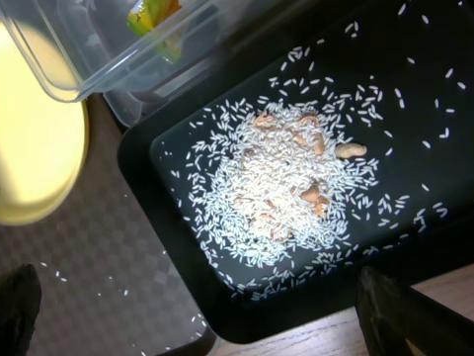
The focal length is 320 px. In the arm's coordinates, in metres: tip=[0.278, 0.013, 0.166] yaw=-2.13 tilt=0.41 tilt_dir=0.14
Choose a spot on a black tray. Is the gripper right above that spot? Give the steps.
Black tray: at (447, 44)
Spot straight below the gripper: (252, 195)
Offset right in the image ≈ 0.127 m
Offset up in the image ≈ 0.109 m
Image right, in the arm's axes = (cos(yaw), sin(yaw)) = (cos(-2.13), sin(-2.13)) = (-0.531, -0.848)
Image up, in the arm's axes = (-sin(yaw), cos(yaw)) = (0.848, -0.531)
Move = offset right * image right + offset up * image up = 0.127 * (-0.531, -0.848) + 0.109 * (0.848, -0.531) = (0.025, -0.166) m
Target = tip + move = (0.278, 0.013) + (0.025, -0.166) = (0.303, -0.153) m
Length of the move = sqrt(0.025^2 + (-0.166)^2) = 0.168 m
Lined up (within 0.02 m)? 0.168 >= 0.02, so no
